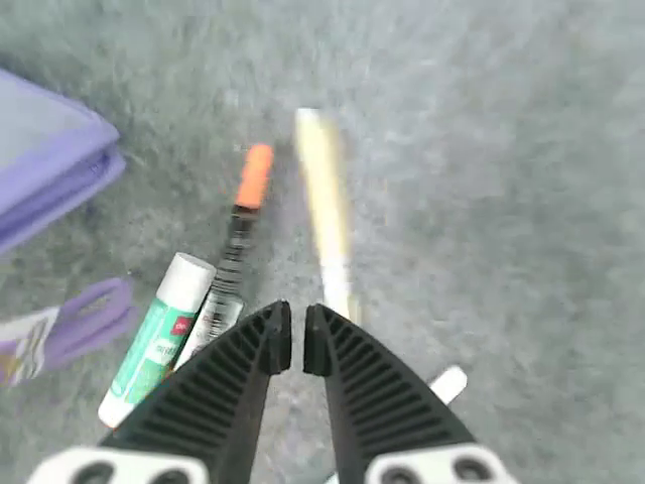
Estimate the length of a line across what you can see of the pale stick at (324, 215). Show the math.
True size ≈ 1.8 cm
Edge pixels: (310, 218), (347, 212)
Size in pixels = √((347 − 310)² + (218 − 212)²) = 37 px
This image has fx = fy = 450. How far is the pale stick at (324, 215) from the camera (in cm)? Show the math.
Distance from the camera = focal length × true size / size in pixels = 450 × 1.8 / 37 = 21.9 cm
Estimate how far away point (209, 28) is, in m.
0.210
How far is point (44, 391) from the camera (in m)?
0.215
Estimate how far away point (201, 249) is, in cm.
21.6
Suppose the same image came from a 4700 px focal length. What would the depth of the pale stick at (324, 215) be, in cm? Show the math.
Distance from the camera = focal length × true size / size in pixels = 4700 × 1.8 / 37 = 228.6 cm
